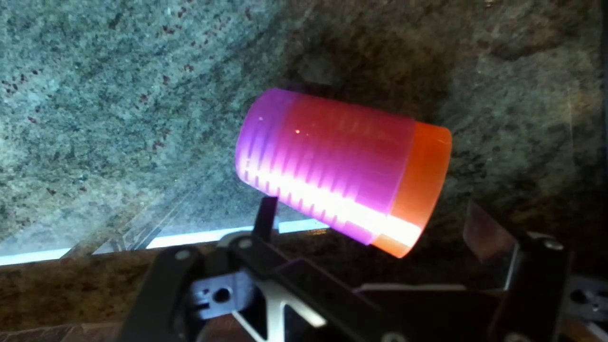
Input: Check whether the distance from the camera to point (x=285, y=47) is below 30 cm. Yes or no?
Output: Yes.
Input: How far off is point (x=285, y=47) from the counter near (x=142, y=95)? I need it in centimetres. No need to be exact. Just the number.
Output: 10
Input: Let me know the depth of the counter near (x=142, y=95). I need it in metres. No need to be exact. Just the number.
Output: 0.23
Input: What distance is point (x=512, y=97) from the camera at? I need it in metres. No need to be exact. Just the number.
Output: 0.21
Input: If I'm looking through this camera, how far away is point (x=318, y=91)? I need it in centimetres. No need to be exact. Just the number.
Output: 22
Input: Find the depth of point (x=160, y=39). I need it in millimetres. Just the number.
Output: 219
